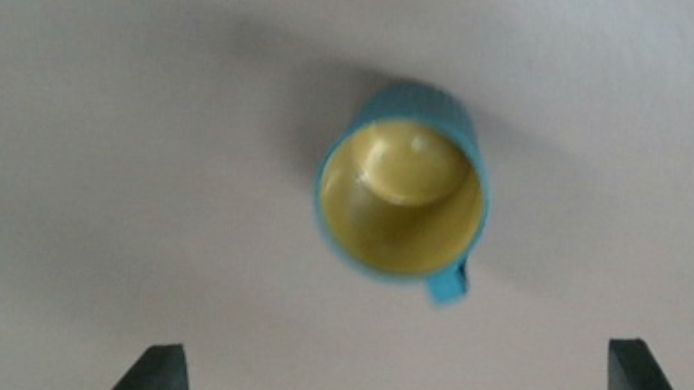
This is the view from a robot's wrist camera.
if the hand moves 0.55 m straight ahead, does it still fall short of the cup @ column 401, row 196 no
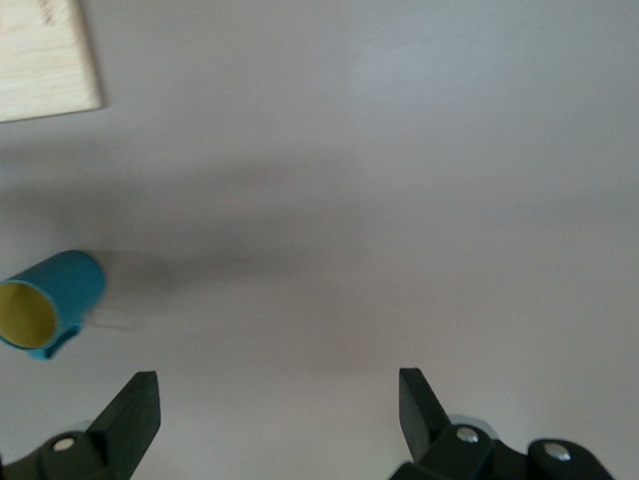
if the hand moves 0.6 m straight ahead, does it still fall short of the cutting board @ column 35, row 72 no
